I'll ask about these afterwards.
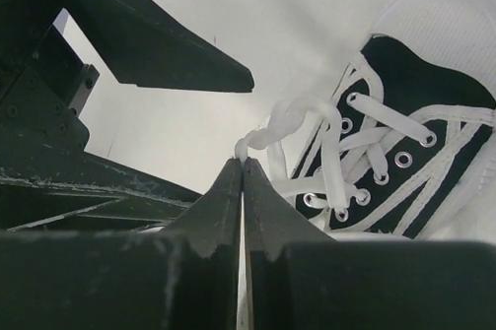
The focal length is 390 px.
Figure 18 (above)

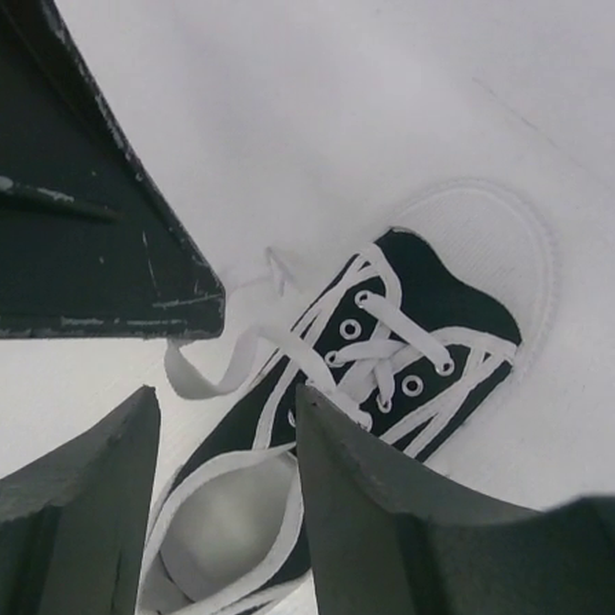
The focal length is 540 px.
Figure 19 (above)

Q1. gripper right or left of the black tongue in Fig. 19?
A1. left

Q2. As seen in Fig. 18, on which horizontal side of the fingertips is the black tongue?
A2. right

